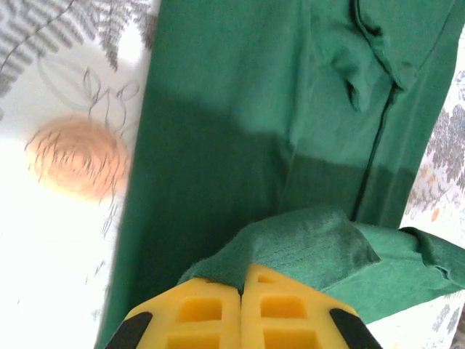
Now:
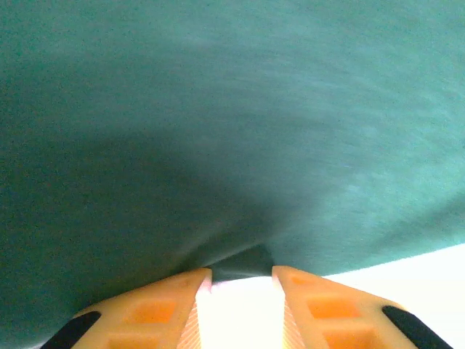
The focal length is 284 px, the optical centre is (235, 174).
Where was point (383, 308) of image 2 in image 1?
on the gripper
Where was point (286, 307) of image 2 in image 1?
on the gripper
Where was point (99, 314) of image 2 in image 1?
on the gripper
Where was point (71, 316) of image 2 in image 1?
on the gripper
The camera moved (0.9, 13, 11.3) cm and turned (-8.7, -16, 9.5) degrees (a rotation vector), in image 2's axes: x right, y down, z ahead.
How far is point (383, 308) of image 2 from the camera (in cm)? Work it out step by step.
Match in image 1: it moves with the camera, so can't triangulate
Estimated depth: about 6.3 cm
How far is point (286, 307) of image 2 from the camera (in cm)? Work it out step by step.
Match in image 1: it moves with the camera, so can't triangulate
Estimated depth: about 7.0 cm
